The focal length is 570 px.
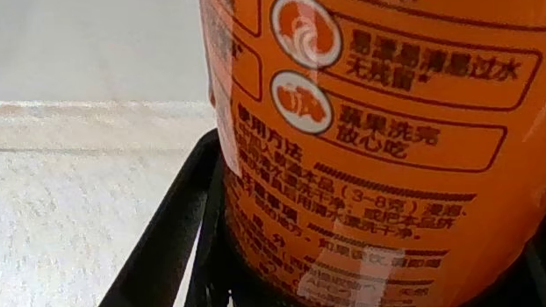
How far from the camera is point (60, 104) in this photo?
44.6 cm

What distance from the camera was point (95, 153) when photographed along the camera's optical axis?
1.480ft

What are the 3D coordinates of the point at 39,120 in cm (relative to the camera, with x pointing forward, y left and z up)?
(45.0, 18.1, 2.5)

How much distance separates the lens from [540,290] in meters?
0.073

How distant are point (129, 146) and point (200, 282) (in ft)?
1.269

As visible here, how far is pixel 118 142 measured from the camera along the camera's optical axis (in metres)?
0.449

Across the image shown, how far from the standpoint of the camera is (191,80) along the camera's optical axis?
0.420 meters

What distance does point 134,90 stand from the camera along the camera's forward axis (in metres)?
0.429

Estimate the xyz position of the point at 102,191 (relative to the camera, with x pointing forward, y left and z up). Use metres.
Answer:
(0.436, 0.129, -0.029)

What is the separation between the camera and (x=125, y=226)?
1.378 feet

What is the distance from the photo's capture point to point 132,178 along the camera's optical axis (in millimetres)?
444

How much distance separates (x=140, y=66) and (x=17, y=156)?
129 millimetres

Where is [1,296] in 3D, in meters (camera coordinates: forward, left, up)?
(0.390, 0.184, -0.098)

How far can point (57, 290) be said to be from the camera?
0.394 meters
